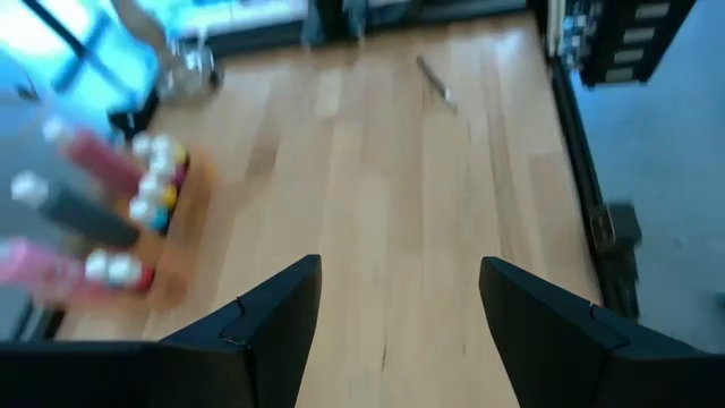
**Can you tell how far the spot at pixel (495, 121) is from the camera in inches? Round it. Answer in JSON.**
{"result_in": 21}

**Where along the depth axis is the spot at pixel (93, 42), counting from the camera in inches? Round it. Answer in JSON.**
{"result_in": 104}

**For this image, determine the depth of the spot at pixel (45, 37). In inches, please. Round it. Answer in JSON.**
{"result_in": 111}

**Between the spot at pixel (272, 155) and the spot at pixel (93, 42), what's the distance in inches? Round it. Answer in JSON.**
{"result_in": 117}

